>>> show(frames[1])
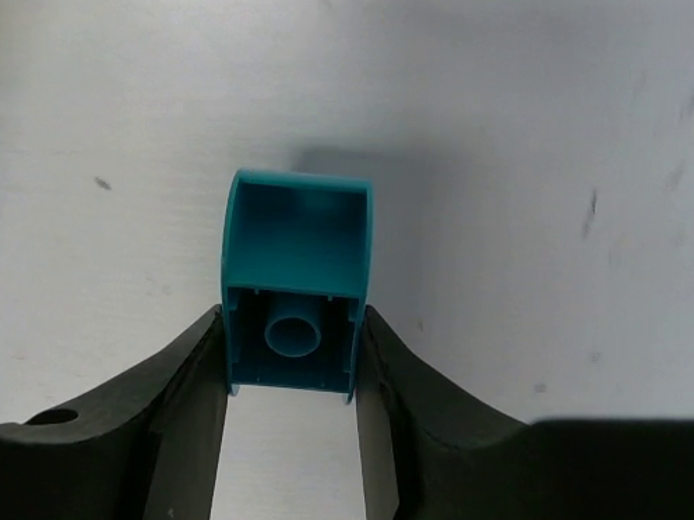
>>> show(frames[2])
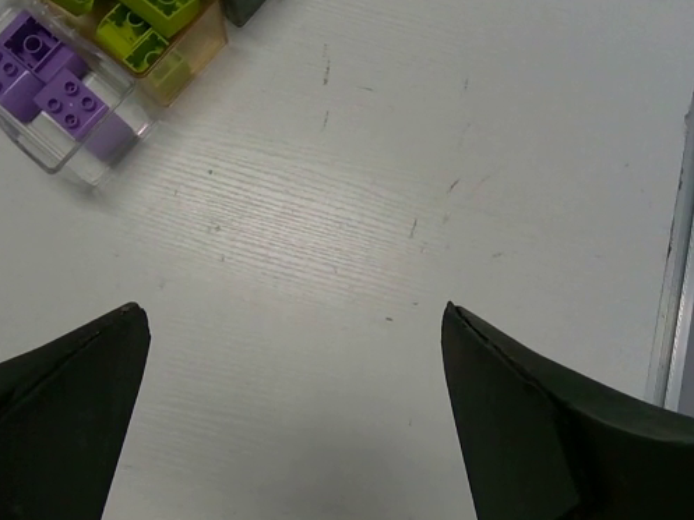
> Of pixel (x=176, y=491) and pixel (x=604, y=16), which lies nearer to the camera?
Pixel (x=176, y=491)
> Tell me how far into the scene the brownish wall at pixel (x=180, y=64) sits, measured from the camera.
Roughly 37.1 centimeters
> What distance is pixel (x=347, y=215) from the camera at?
Roughly 40.3 centimeters
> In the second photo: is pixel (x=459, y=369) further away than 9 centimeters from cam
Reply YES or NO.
YES
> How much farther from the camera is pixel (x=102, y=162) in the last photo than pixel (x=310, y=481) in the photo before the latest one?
14.8 centimeters
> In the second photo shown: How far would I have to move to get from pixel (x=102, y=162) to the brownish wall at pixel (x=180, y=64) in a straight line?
Roughly 9.1 centimeters
